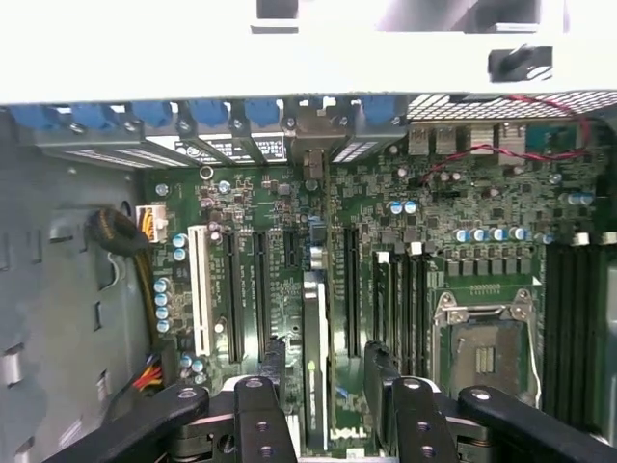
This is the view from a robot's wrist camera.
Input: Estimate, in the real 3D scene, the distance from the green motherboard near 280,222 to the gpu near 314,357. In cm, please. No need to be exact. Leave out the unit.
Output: 10
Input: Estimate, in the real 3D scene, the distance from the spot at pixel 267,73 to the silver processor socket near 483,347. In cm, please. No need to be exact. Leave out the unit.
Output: 25
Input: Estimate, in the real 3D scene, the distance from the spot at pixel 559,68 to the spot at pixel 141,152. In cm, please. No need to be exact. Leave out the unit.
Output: 17
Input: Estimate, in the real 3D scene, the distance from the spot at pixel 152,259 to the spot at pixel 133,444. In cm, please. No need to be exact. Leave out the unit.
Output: 20
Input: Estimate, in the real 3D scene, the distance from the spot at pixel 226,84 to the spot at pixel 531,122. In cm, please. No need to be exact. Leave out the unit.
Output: 21
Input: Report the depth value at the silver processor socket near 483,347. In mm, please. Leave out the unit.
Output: 273
